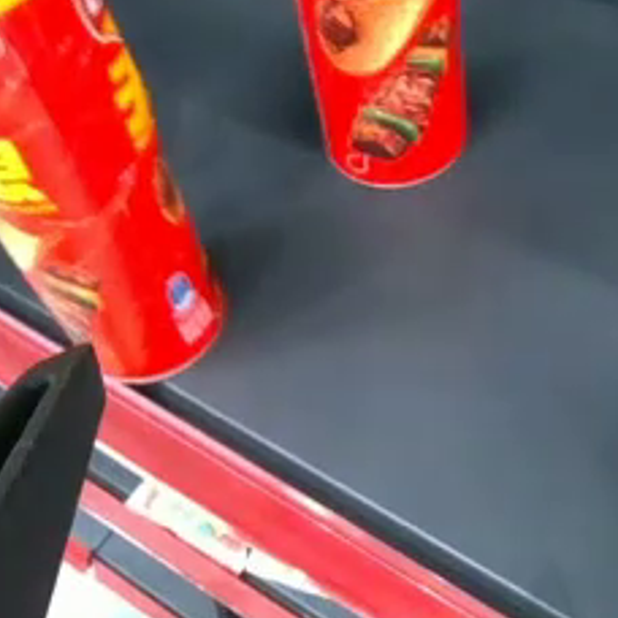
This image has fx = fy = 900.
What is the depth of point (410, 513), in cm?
31.8
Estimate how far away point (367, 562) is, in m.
0.326
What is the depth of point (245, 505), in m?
0.355
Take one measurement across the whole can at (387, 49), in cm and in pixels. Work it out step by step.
Real size ≈ 5.8 cm
Edge pixels: (307, 55), (459, 45)
Size in pixels = sqrt((459 - 307)^2 + (55 - 45)^2) = 152 px
